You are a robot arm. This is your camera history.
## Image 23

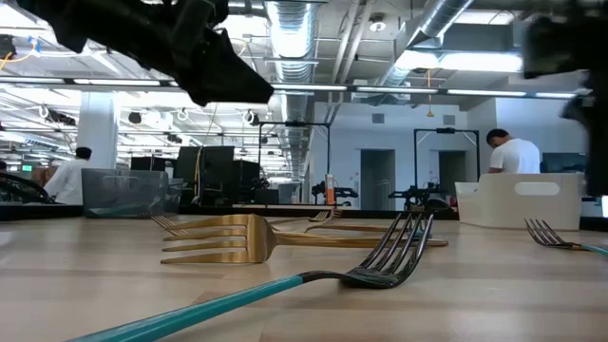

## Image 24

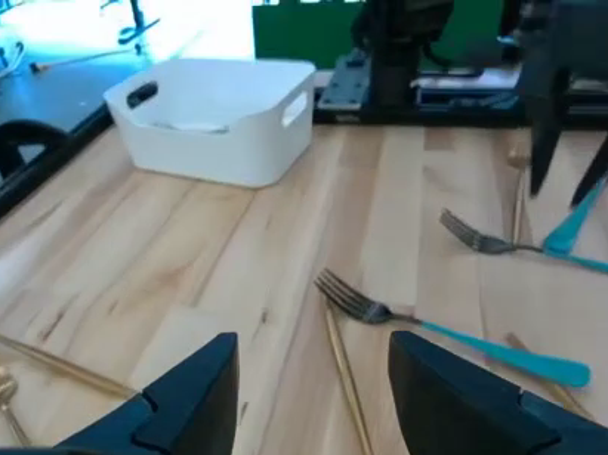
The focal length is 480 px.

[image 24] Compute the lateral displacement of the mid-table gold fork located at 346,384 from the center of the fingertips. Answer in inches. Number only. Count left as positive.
-1.4
